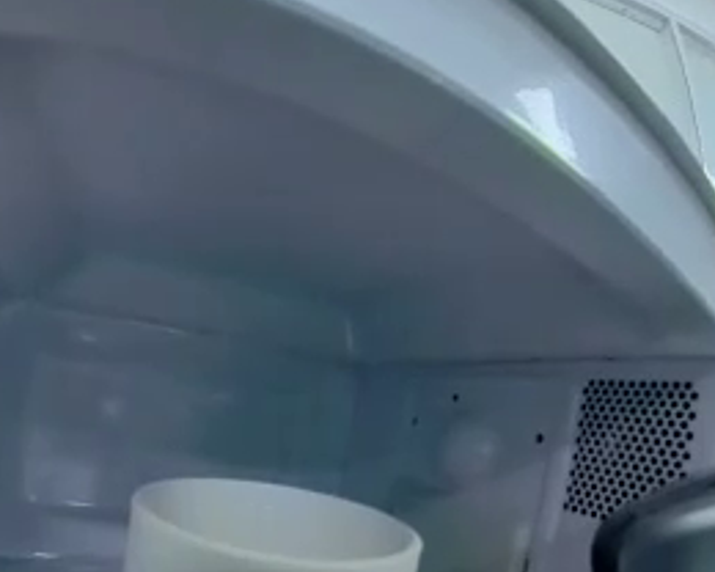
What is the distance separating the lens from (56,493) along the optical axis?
0.738 feet

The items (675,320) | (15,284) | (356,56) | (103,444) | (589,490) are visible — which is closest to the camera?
(356,56)

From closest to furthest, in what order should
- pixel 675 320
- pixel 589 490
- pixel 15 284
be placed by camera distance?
pixel 675 320 → pixel 589 490 → pixel 15 284

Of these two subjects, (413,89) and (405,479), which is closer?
(413,89)

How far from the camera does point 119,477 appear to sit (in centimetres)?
25.0

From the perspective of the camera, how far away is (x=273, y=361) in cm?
30.8

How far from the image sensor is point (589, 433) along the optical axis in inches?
6.19

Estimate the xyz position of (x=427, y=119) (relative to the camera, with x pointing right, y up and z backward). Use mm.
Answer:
(10, 24, -62)

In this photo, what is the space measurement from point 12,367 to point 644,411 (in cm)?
35.5

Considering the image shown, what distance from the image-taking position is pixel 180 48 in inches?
2.08

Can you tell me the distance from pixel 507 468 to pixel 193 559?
162 millimetres

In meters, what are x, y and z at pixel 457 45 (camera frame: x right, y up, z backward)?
(0.014, 0.034, -0.058)

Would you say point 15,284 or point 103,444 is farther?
point 103,444

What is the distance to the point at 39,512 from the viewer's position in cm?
21.3

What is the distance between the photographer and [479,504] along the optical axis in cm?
18.8

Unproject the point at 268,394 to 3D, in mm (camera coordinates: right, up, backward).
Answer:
(-68, -81, -304)

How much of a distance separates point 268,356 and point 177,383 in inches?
2.80

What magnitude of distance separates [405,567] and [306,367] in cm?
23.7

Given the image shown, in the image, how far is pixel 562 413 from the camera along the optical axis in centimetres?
17.2

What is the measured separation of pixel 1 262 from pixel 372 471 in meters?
0.270

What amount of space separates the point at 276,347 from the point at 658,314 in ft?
0.820

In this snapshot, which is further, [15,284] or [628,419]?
[15,284]

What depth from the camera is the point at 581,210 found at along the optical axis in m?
0.075
